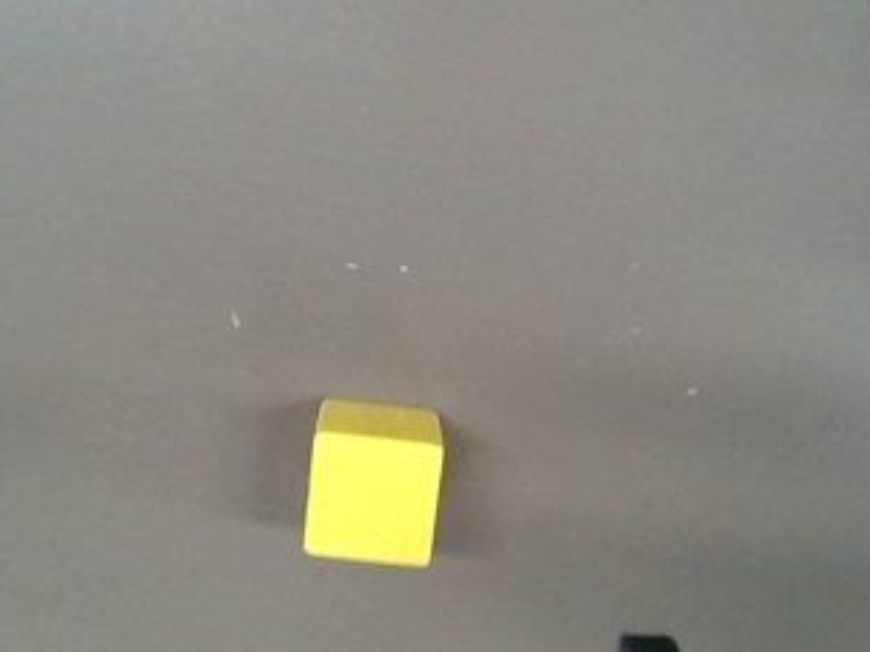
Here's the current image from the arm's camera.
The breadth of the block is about 51 millimetres.
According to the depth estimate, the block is 410 millimetres from the camera.
